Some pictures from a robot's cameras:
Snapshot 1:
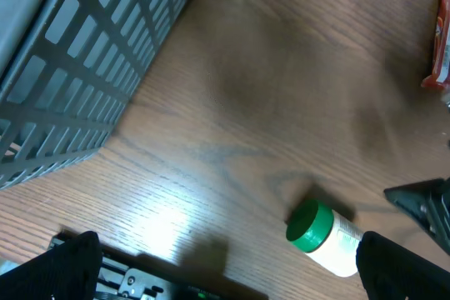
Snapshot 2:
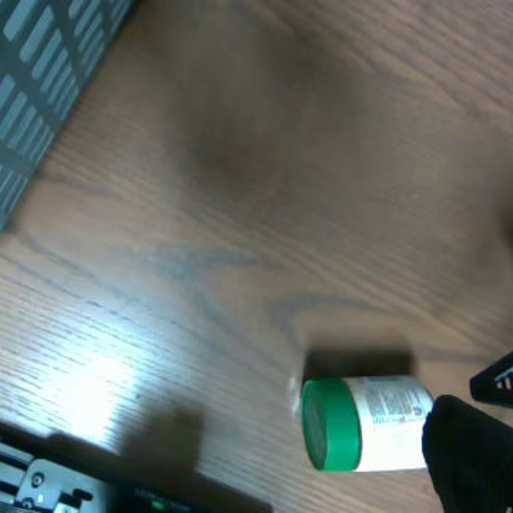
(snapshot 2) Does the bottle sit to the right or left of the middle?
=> Right
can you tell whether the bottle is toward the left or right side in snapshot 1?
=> Right
